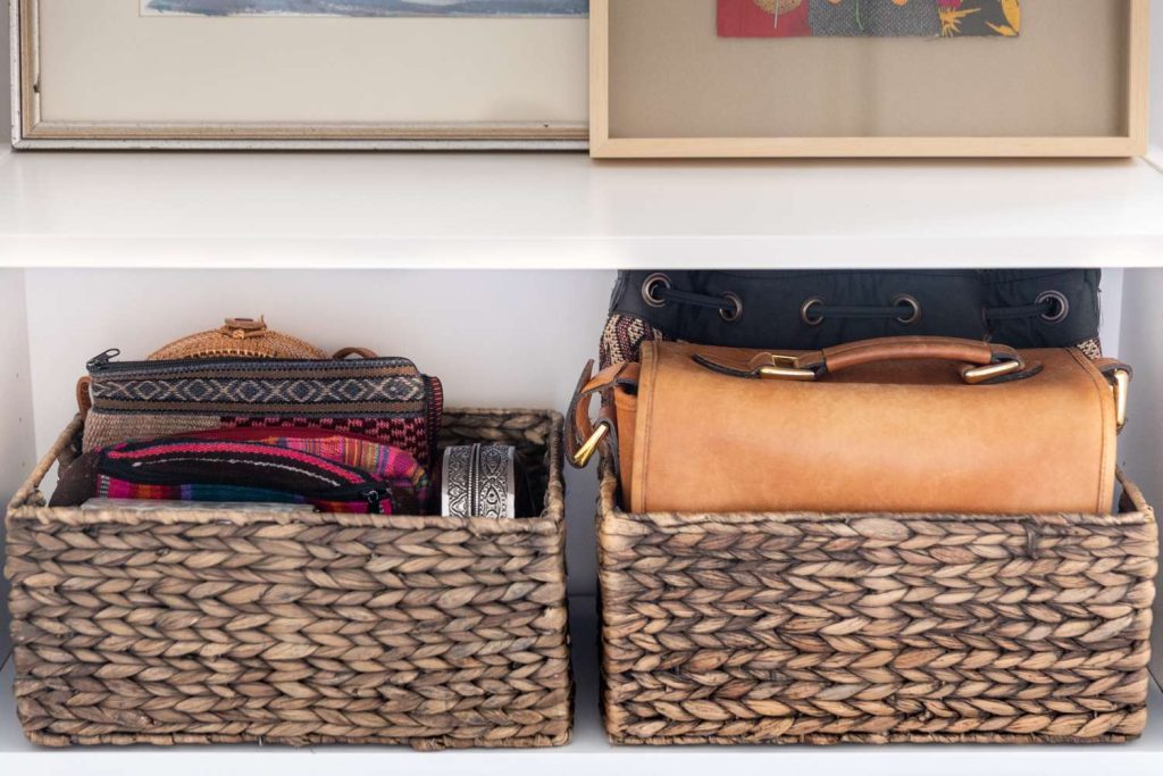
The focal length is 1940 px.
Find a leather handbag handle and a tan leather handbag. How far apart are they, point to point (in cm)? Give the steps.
Leather handbag handle: at (880, 352), depth ≈ 105.2 cm
Tan leather handbag: at (856, 426), depth ≈ 102.9 cm
Gap across the image ≈ 4.3 cm
Depth gap = 105.2 − 102.9 = 2.3 cm
Straight-line distance = √(gap across the image² + depth gap²) = √(4.3² + 2.3²) = 4.9 cm
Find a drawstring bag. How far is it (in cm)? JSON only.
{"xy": [852, 308], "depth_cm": 113.0}
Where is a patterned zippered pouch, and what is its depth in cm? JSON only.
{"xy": [262, 399], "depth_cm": 113.9}
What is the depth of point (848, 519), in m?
1.025
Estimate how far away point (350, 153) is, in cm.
115.7
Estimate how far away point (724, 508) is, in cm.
104.0
